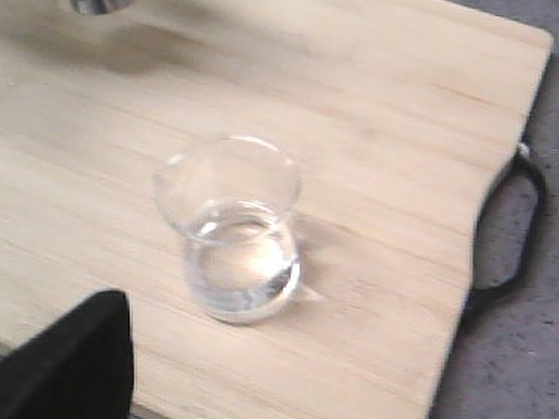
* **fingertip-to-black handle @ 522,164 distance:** 255 mm.
